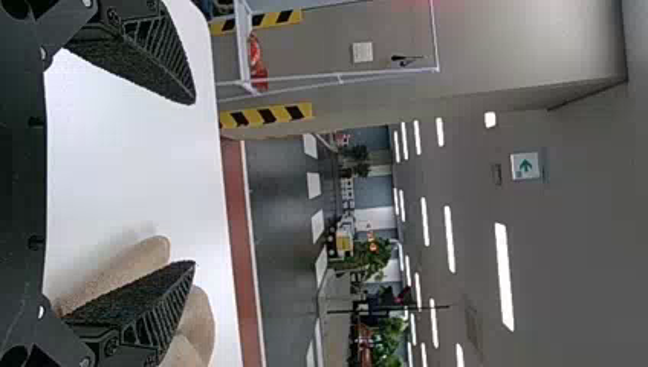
pixel column 531, row 168 range from camera - 2.91 m
pixel column 482, row 170 z-depth - 4.45 m
the towel at pixel column 199, row 321 z distance from camera - 0.44 m
pixel column 237, row 239 z-depth - 2.83 m
pixel column 474, row 101 vs pixel column 330, row 216 closest - pixel column 474, row 101
3D distance between pixel column 531, row 168 and pixel column 237, row 239 - 2.65 m
pixel column 564, row 343 depth estimate - 2.93 m
viewer distance to pixel column 385, row 112 - 2.36 m
